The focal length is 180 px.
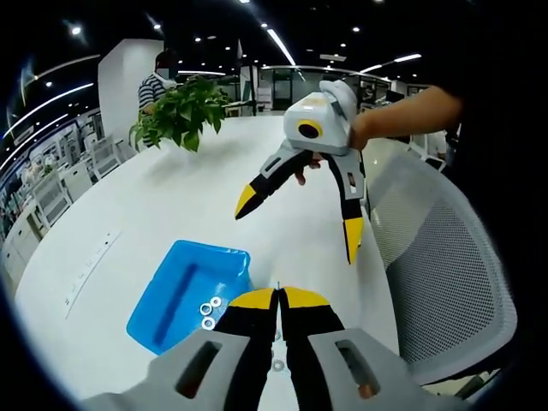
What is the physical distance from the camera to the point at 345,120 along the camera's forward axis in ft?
0.582

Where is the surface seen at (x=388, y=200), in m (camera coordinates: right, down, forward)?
(0.250, -0.013, 0.356)

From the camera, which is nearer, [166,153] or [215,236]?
[215,236]

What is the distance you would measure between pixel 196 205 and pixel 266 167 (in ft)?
0.829

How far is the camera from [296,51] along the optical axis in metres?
3.810

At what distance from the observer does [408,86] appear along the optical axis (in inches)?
150.72

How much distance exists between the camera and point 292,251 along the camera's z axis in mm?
297

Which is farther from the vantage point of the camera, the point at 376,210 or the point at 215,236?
the point at 376,210

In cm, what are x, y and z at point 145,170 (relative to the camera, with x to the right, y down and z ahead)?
(-58.3, -15.7, 62.6)

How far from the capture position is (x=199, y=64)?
3.563m

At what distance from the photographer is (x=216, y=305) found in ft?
0.687

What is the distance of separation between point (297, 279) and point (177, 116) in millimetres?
580

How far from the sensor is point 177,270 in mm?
233

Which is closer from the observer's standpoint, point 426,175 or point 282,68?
point 426,175

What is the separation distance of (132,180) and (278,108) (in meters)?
6.046

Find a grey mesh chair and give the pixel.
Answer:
(437, 257)

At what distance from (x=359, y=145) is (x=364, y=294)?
0.697ft

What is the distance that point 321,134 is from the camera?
0.584ft
